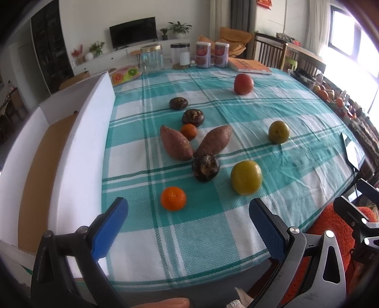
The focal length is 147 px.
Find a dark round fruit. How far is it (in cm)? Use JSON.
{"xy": [205, 168], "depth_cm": 21.3}
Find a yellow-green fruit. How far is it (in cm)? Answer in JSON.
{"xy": [246, 177], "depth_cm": 18.3}
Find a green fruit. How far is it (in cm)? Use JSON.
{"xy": [278, 131], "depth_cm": 25.0}
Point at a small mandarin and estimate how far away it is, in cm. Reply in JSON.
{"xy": [173, 198], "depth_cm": 18.4}
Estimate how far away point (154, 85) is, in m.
0.448
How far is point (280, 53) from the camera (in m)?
1.385
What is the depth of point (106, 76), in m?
0.325
